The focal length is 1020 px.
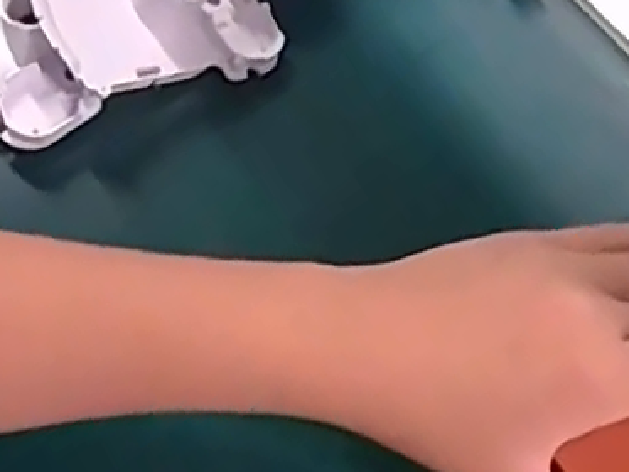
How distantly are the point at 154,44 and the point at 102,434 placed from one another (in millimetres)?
152

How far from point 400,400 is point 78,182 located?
0.555 ft

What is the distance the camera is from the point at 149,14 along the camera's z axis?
398mm

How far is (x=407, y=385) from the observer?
0.309 metres

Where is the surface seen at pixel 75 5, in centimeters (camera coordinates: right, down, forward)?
(-9.5, -9.1, 39.5)

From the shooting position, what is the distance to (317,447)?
0.369 m

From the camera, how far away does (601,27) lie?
473 millimetres

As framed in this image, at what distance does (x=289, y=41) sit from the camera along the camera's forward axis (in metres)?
0.434

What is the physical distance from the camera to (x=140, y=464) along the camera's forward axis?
354mm

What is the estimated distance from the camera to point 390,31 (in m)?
0.453

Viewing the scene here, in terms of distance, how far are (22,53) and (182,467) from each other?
0.579 ft

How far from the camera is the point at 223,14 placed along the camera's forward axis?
430mm

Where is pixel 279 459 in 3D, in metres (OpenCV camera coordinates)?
(-0.013, 0.076, 0.365)

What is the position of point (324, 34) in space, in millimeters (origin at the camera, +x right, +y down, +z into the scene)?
(4, -89, 442)

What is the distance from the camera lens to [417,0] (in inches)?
18.21
